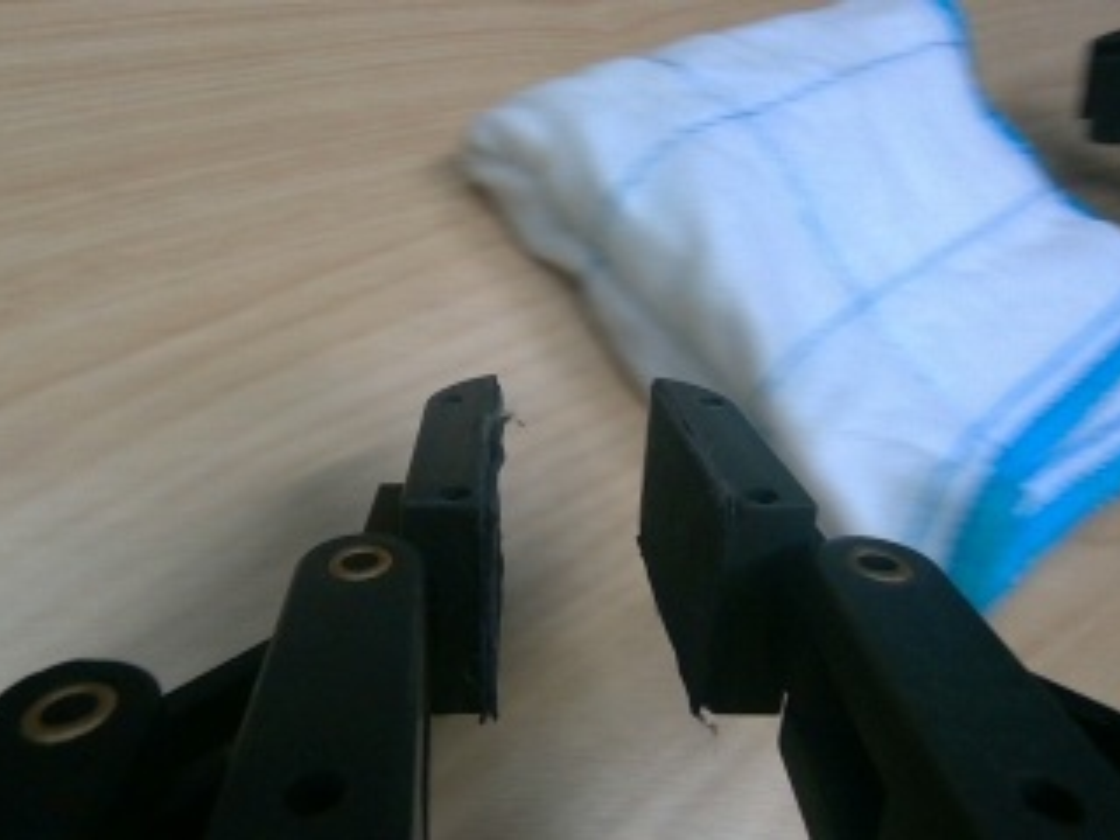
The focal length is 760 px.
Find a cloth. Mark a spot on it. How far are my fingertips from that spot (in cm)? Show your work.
Where the fingertips would meet: pixel (569, 471), depth ≈ 11.4 cm
Cloth: pixel (831, 253), depth ≈ 15.2 cm
Ahead = object depth − fingertip depth = 15.2 − 11.4 = 3.8 cm
Right of the fingertips ≈ 5.6 cm
Down from the fingertips ≈ -4.1 cm
Distance = √(ahead² + right² + down²) = √(3.8² + 5.6² + (-4.1)²) = 7.9 cm
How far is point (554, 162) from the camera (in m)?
0.15
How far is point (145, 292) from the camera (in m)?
0.14
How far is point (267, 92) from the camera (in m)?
0.17
